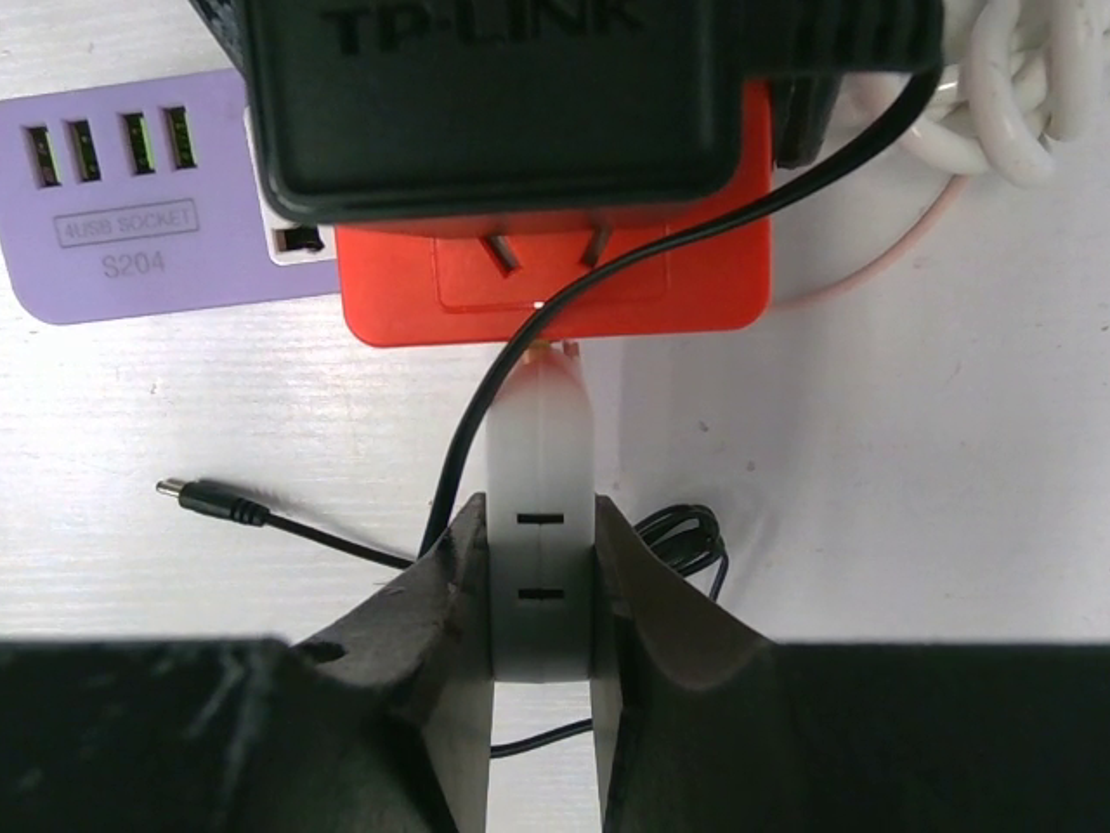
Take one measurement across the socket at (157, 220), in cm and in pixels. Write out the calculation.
Physical size: about 4.8 cm
Edge pixels: (139, 81), (170, 311)
Size in pixels = sqrt((170 - 139)^2 + (311 - 81)^2) = 232 px
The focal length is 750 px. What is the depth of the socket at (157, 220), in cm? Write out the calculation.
Distance from the camera = focal length * physical size / size in pixels = 750 * 4.8 / 232 = 15.5 cm
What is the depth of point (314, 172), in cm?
6.0
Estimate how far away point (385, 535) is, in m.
0.21
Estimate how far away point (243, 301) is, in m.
0.16
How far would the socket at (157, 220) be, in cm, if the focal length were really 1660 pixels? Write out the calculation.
Distance from the camera = focal length * physical size / size in pixels = 1660 * 4.8 / 232 = 34.3 cm
